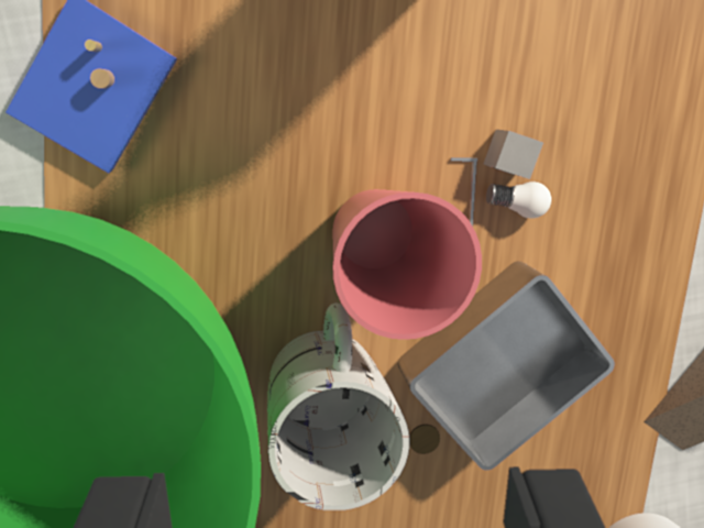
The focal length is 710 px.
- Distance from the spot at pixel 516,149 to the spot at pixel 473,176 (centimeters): 3.5
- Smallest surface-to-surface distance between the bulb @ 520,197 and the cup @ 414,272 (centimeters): 4.5
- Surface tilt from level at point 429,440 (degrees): 0
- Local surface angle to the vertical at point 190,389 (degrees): 90
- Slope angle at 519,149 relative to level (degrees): 0
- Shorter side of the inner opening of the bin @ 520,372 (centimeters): 8.1
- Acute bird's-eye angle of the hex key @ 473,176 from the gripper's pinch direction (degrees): 88
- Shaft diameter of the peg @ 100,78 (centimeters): 1.1
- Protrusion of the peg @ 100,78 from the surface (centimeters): 1.5
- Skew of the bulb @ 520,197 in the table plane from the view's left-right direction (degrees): 10
